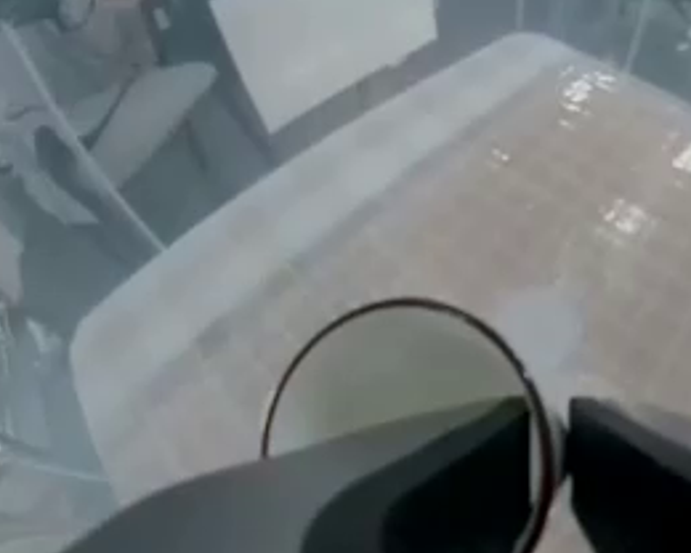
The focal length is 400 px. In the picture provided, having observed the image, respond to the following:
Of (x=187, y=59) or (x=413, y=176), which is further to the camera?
(x=413, y=176)

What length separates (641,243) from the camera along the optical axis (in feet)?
0.856

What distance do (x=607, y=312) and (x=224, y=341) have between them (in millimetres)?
295

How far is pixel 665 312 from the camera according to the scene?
0.231 metres

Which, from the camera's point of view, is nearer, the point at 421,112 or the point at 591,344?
the point at 591,344

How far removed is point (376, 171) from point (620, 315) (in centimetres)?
25.4

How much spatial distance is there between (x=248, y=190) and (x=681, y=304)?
401mm

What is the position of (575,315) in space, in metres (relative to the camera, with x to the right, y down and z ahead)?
(0.160, 0.033, 0.259)

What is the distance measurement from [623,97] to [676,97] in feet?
0.214

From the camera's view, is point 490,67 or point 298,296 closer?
point 298,296

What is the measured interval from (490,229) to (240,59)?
8.67 inches

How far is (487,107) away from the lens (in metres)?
0.384

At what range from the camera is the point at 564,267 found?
0.911 ft

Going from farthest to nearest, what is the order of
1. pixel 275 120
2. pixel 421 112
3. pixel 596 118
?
pixel 421 112 → pixel 596 118 → pixel 275 120

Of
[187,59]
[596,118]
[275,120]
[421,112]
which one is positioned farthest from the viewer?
[421,112]

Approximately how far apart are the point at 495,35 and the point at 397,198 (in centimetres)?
26.7

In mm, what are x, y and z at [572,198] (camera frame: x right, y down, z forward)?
(190, -66, 302)

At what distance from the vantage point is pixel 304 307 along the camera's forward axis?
337mm

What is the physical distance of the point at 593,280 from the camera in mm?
264

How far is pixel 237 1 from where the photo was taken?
21.3 centimetres

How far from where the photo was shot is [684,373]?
0.209 meters

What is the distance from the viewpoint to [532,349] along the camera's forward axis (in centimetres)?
26.0

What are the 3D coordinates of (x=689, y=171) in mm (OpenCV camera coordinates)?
(313, -93, 270)
